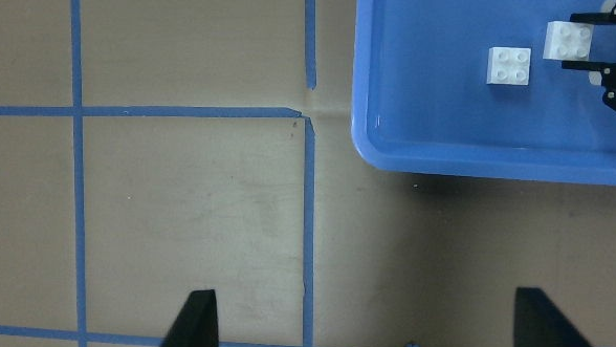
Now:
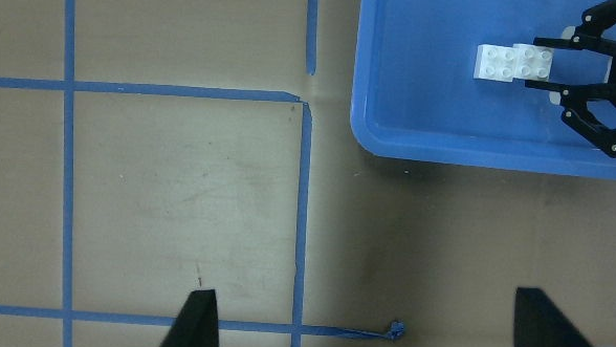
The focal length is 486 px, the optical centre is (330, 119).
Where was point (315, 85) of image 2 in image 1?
[316, 99]
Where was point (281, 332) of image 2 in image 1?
out of view
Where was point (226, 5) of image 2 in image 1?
[224, 23]
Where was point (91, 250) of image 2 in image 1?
[103, 272]
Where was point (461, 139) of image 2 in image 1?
[471, 150]
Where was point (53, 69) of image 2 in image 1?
[62, 96]
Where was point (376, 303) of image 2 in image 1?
[390, 325]
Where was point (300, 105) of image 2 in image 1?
[302, 120]
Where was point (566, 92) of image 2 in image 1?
moved
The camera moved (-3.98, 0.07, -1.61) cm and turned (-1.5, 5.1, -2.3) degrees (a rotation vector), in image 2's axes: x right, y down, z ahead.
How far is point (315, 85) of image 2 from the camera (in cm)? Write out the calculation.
Match in image 1: (316, 99)
Lens distortion: small
Without the rotation = (316, 99) rotated by (1.5, -5.1, 2.3) degrees = (274, 85)
Parallax in x = 274 − 315 = -41 px
Pixels from centre = 274 − 330 = -56 px
Depth = (focal length × move right − pixels from centre × move ahead) ÷ parallax = (486 × (-3.98) − (-56) × (-1.61)) ÷ (-41) = (-1934.28 − 90.16) ÷ (-41) = -2024.44 ÷ (-41) = 49.4 cm
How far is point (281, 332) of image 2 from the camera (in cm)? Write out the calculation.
Match in image 1: out of view, so can't triangulate
Depth by eye ≈ 50.8 cm
